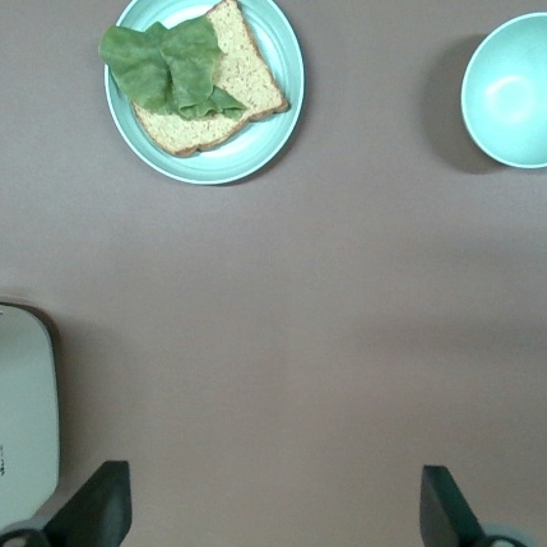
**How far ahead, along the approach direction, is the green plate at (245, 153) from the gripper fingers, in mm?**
The remaining forward travel before the fingers are even with the green plate at (245, 153) is 368 millimeters.

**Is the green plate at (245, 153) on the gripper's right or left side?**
From the hand's current position, the green plate at (245, 153) is to the left.

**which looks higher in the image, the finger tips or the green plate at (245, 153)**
In the image, the green plate at (245, 153) appears higher than the finger tips.

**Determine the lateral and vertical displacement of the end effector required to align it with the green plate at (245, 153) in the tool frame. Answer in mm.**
In the gripper's own frame, pointing the fingers straight at the green plate at (245, 153) calls for a shift of 55 millimeters to the left and 189 millimeters up.

